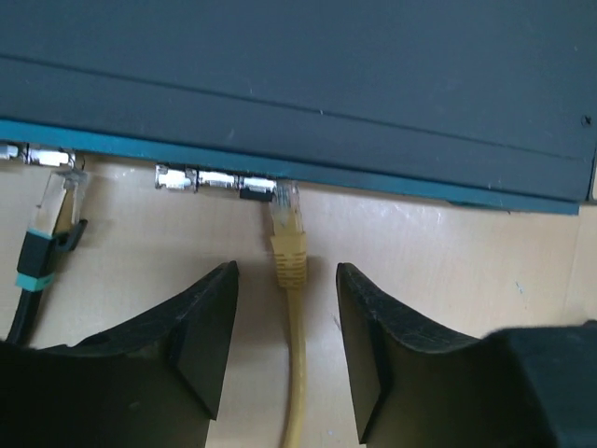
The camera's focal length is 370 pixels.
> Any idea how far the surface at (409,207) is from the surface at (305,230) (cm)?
4.9 centimeters.
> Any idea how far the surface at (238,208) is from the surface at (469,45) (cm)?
10.2 centimeters.
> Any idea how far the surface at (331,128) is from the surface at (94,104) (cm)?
6.8 centimeters.
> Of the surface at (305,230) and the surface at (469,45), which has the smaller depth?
The surface at (469,45).
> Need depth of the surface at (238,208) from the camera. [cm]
15.0 centimeters.
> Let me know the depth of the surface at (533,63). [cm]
12.7 centimeters.
